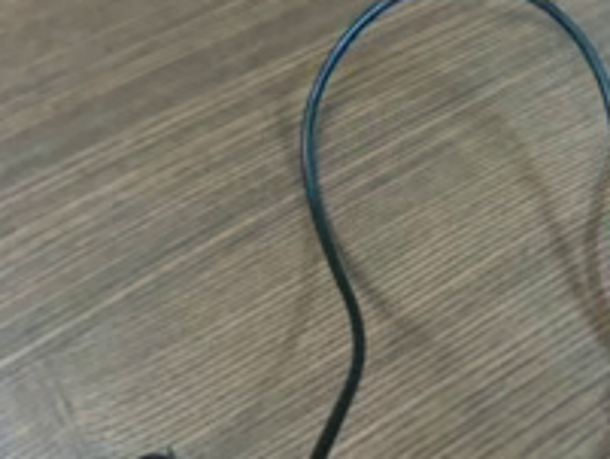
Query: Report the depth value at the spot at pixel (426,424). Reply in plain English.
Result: The image puts the spot at pixel (426,424) at a depth of 281 mm.
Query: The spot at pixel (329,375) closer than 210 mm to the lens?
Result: no
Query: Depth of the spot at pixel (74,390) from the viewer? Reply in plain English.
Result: The distance from the camera to the spot at pixel (74,390) is 284 mm.
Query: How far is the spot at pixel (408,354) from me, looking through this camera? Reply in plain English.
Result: The estimated depth of the spot at pixel (408,354) from the camera is 288 mm.
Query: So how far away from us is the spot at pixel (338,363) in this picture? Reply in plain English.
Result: The estimated depth of the spot at pixel (338,363) from the camera is 287 mm.
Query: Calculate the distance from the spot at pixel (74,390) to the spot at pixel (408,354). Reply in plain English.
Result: The distance from the spot at pixel (74,390) to the spot at pixel (408,354) is 90 mm.
